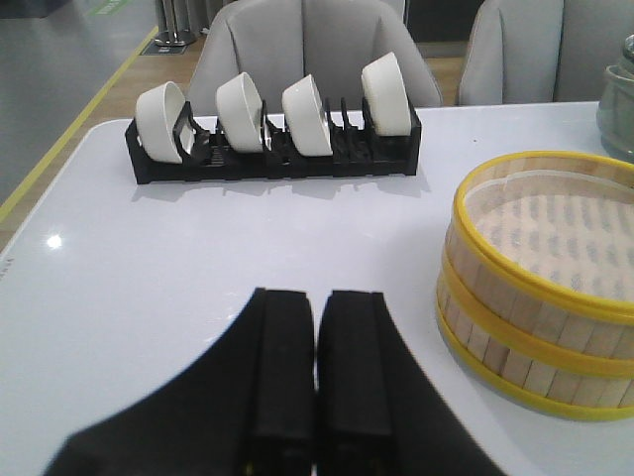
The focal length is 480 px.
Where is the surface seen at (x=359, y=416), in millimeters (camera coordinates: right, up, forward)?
(7, -32, 79)

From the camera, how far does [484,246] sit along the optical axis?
14.66 inches

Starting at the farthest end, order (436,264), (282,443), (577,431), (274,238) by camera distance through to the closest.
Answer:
(274,238), (436,264), (577,431), (282,443)

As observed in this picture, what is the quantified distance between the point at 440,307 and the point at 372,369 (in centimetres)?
40.4

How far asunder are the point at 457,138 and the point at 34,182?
204.7 centimetres

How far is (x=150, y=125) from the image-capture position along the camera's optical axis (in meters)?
0.65

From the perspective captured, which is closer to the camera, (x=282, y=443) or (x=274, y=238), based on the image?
(x=282, y=443)

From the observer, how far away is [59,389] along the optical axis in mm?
428

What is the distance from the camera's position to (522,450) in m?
0.38

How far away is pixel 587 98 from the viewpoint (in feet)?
3.39

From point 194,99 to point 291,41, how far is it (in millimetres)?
236

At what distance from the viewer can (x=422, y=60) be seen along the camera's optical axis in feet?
3.04

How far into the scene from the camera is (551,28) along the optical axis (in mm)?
1006

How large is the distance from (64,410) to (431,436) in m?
0.43

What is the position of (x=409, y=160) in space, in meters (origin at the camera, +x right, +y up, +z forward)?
(0.131, 0.079, 0.693)

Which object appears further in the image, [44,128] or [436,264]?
[44,128]

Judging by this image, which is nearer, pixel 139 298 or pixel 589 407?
pixel 589 407

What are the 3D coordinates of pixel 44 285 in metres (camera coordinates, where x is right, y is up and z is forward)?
(-0.298, -0.075, 0.533)

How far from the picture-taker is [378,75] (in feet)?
2.15

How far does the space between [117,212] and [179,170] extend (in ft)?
0.34

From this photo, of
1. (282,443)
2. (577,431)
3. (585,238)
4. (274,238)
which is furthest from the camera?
(274,238)

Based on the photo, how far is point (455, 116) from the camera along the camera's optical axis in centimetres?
86.1

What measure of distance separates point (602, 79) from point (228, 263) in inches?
35.32
